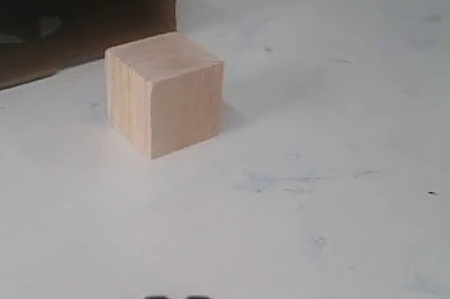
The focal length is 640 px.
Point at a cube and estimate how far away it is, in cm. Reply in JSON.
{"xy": [164, 80], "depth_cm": 41.5}
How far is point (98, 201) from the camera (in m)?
0.404
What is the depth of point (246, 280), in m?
0.348
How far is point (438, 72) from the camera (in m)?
0.566
